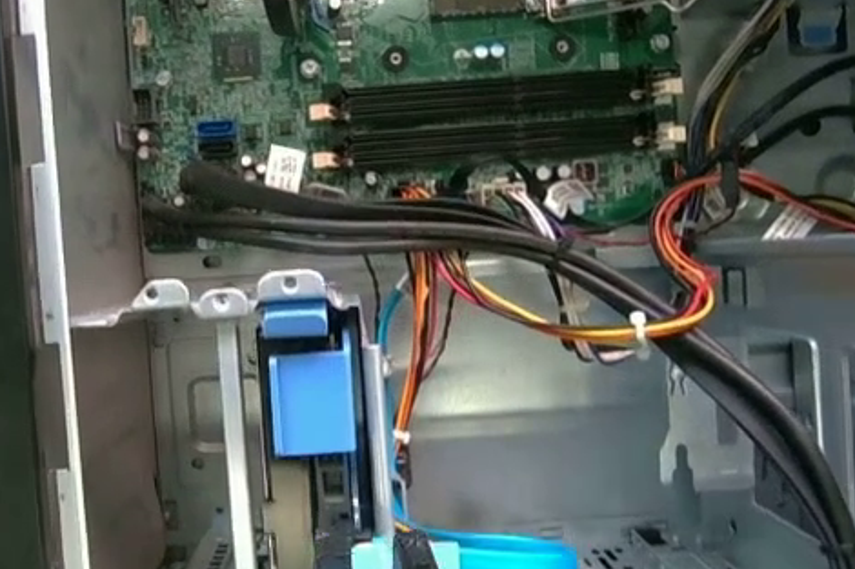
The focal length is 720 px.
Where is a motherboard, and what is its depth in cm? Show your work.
Position in the image: (359, 24)
Opposite edges: (128, 29), (672, 29)
Size in the image = 672 - 128 = 544 px
Physical size ~ 24.7 cm
Depth = focal length * physical size / size in the image = 720 * 24.7 / 544 = 32.7 cm
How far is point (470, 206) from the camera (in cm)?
27.2
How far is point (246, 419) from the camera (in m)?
0.196
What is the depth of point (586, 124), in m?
0.321
